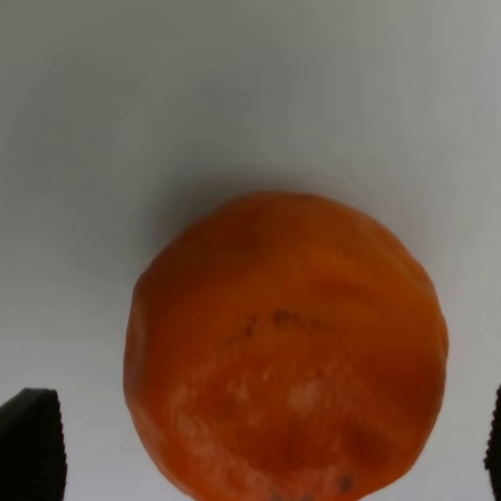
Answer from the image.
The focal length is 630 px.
Measured from the fingertips, the orange is 1.4 centimeters away.
